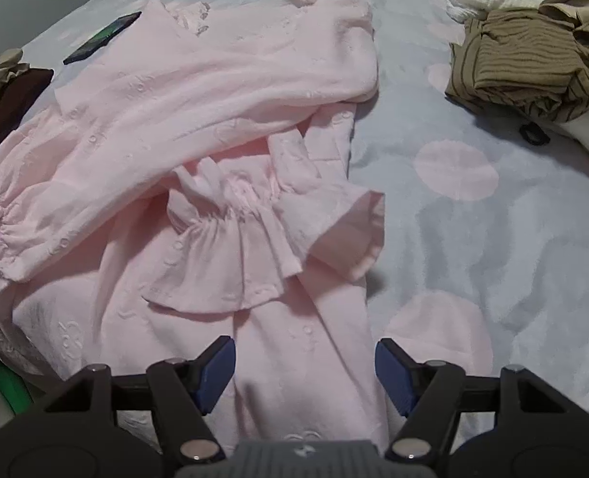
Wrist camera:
### Please determine how far apart pixel (29, 240) and pixel (129, 239) are. I need it in inches.
3.7 inches

### Which has the lower depth value, pixel (294, 234) or pixel (578, 203)?
pixel (294, 234)

### Next, the distance between pixel (578, 203) and pixel (294, 234). I need it in inches.
9.6 inches

### Is pixel (188, 63) in excess of 5 inches from the lens? Return a boolean.
true

### What's the camera's distance to pixel (378, 312)? I need it in inches.
8.0 inches

